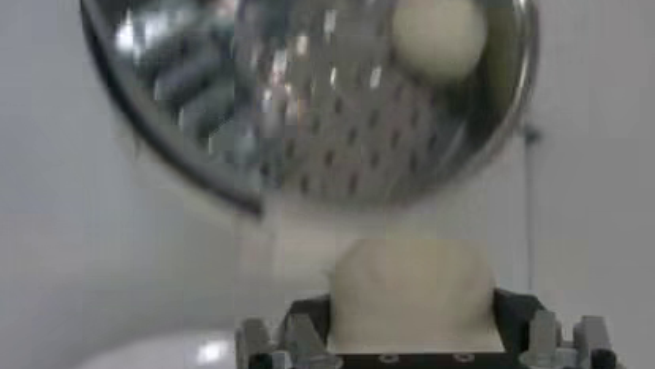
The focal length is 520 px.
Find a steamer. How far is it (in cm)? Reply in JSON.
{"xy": [299, 35], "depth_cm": 36.9}
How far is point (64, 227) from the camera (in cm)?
41.4
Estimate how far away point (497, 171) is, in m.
0.608
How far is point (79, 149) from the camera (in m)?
0.429
